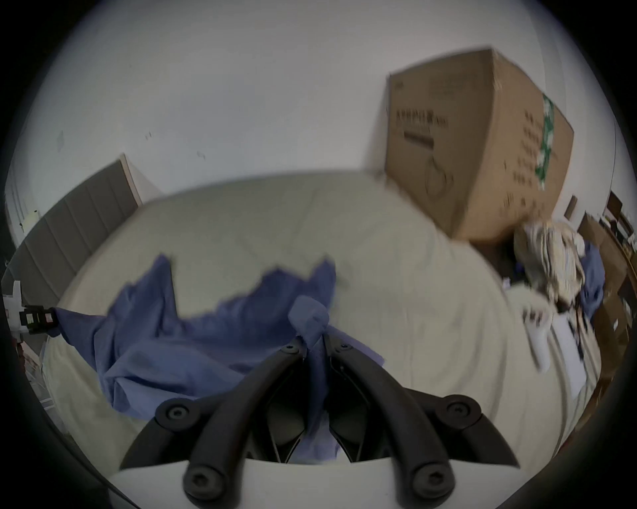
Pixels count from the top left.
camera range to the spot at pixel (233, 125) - 71 centimetres
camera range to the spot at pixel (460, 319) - 28 centimetres
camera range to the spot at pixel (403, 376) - 23 centimetres
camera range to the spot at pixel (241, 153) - 81 centimetres
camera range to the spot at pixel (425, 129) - 44 centimetres
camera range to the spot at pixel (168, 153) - 73 centimetres
